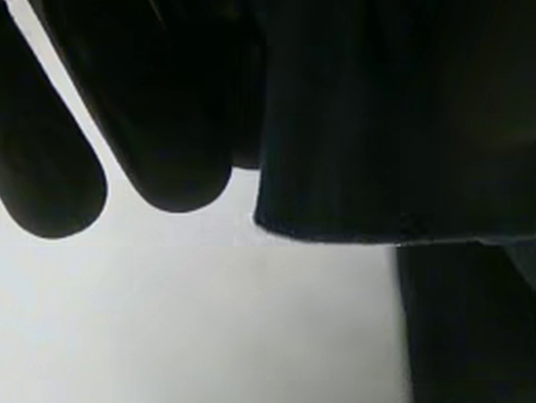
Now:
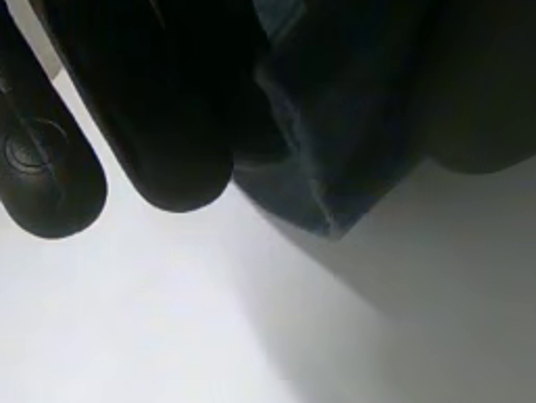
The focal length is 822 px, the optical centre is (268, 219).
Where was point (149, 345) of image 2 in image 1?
out of view
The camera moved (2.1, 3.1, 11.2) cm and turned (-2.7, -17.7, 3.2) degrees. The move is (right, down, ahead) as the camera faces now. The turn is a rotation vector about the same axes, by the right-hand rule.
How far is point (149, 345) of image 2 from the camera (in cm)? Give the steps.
Same point in image 1: out of view, so can't triangulate
Depth by eye ≈ 29.9 cm
